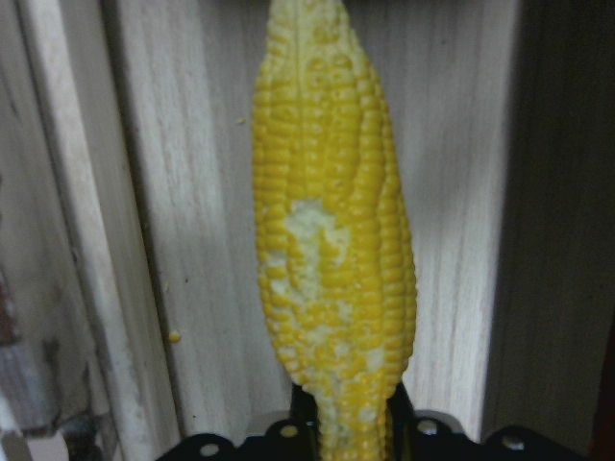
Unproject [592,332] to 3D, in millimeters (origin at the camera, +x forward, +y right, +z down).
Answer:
(201, 128, 46)

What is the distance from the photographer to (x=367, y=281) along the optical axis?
0.11 metres

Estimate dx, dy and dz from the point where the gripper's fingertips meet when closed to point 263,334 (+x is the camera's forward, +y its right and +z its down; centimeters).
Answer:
(1.5, -3.1, -1.7)

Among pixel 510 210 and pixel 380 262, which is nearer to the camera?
pixel 380 262

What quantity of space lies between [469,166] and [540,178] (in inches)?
1.19

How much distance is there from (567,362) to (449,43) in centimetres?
15.2

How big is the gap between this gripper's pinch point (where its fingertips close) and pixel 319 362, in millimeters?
48

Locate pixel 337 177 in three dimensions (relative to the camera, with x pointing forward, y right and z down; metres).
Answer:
(0.106, 0.007, -0.013)

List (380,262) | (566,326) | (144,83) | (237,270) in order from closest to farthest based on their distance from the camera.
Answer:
(380,262) → (144,83) → (237,270) → (566,326)

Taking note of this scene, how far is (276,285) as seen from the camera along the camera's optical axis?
116mm

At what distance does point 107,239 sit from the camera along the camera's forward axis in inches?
4.64

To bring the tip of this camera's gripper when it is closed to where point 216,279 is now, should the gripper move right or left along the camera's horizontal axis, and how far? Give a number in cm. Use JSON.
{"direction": "left", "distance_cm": 4.7}

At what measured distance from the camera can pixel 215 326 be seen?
6.74 inches

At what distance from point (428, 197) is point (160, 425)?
124 millimetres

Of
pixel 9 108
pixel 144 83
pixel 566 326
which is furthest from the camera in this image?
pixel 566 326

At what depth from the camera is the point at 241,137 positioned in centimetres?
15.2

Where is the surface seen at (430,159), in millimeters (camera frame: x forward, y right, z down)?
(166, 45, -27)

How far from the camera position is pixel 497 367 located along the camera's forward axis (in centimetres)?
20.0

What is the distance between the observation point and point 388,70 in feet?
0.51

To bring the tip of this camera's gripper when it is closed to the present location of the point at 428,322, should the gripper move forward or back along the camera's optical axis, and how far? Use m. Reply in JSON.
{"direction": "forward", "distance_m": 0.028}

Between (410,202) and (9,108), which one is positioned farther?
(410,202)

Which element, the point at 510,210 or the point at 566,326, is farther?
the point at 566,326

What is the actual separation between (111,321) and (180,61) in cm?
8.2

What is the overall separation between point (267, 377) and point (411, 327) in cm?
8.1

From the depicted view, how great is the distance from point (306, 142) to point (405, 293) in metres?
0.05

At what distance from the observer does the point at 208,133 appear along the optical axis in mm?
149

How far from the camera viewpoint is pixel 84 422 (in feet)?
0.38
